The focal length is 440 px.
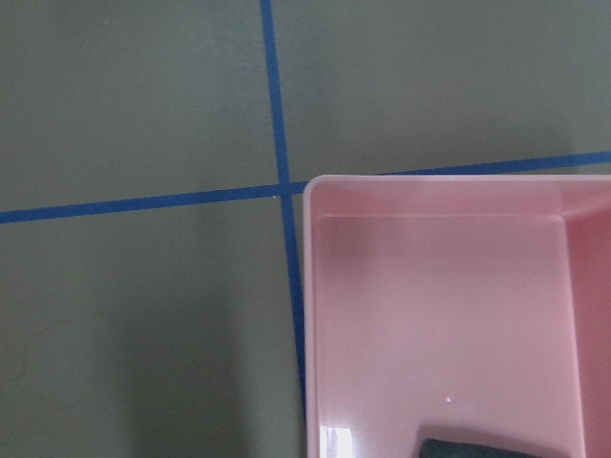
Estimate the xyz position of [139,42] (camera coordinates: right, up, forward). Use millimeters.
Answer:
(-153, 170, 404)

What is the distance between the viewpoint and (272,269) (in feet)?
1.247

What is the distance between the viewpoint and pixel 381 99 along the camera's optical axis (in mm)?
402

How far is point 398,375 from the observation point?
368 millimetres

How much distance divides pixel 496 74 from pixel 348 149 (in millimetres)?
156

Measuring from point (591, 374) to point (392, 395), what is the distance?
6.40 inches

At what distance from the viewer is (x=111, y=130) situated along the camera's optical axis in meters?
0.392

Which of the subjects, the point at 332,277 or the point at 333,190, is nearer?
the point at 333,190

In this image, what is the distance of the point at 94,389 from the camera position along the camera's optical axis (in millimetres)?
364

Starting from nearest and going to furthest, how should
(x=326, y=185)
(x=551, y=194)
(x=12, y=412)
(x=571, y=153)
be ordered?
(x=326, y=185) < (x=551, y=194) < (x=12, y=412) < (x=571, y=153)

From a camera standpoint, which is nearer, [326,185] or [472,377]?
[326,185]

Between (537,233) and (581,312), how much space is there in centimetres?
7.4

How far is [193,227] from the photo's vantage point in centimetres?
38.3

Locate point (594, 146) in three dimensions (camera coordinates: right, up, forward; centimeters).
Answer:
(26.3, 7.4, 40.2)

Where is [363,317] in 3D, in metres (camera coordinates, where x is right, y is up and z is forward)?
(0.048, -0.076, 0.374)

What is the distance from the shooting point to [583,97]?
409mm

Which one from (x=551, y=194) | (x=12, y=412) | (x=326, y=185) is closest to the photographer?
(x=326, y=185)

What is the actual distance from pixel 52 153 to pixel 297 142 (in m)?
0.216

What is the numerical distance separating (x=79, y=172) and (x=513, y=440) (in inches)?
17.03

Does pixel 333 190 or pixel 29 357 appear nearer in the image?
pixel 333 190

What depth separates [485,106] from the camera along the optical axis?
404 millimetres

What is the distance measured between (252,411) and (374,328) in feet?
0.401

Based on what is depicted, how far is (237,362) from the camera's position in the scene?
1.213ft
